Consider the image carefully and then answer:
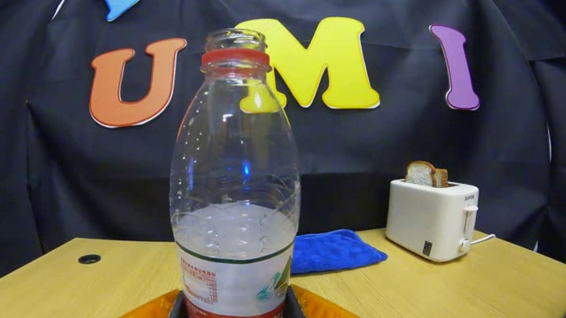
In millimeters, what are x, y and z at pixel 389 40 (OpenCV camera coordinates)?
(295, -359, 586)

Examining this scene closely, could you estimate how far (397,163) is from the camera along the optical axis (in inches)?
22.37

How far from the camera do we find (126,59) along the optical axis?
574 millimetres

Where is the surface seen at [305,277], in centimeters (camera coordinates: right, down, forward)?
(4.2, 20.9, 36.9)

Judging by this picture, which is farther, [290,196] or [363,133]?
[363,133]

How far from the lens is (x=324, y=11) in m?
0.594

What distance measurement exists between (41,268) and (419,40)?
1092mm

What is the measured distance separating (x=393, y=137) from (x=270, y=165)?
21.39 inches

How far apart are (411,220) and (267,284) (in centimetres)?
43.5

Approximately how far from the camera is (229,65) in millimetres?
97

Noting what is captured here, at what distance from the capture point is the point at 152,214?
0.531 m

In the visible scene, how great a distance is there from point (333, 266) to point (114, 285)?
355mm

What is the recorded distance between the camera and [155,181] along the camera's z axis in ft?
1.726

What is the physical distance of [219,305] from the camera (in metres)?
0.092

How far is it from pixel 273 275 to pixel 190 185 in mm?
54

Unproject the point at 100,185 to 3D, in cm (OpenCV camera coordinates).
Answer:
(-44.3, 6.5, 51.8)

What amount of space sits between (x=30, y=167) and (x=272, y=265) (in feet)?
2.652

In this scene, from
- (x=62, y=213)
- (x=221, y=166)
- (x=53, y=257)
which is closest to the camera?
(x=221, y=166)

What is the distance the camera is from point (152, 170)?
20.74 inches

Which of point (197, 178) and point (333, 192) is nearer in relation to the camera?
point (197, 178)

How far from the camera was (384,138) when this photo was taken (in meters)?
0.562

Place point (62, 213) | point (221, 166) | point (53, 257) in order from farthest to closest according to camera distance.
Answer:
point (62, 213), point (53, 257), point (221, 166)

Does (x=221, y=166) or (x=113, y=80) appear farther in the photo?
(x=113, y=80)
